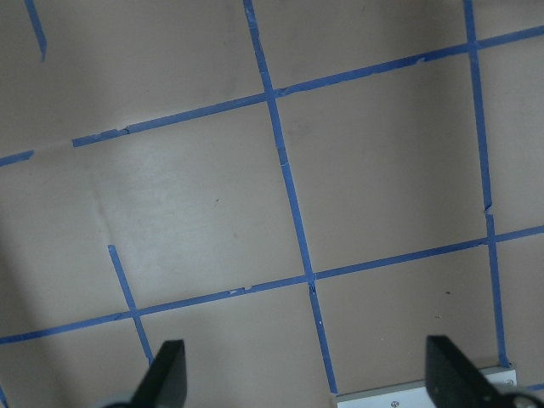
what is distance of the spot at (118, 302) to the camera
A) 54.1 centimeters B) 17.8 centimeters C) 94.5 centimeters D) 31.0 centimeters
A) 54.1 centimeters
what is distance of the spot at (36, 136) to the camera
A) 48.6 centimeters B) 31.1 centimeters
A) 48.6 centimeters
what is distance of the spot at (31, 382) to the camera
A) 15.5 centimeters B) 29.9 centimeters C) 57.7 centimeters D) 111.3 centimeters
C) 57.7 centimeters
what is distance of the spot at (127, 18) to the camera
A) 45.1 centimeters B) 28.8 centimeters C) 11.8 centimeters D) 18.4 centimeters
A) 45.1 centimeters
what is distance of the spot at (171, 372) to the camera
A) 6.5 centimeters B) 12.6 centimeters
B) 12.6 centimeters
